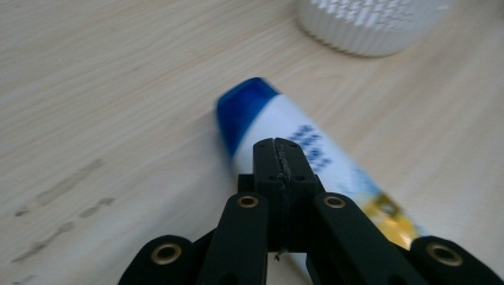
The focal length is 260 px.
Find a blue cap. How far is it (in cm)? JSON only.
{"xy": [241, 103], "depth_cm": 15.4}
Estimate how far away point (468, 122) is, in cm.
20.2
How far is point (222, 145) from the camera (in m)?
0.17
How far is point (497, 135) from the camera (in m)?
0.20
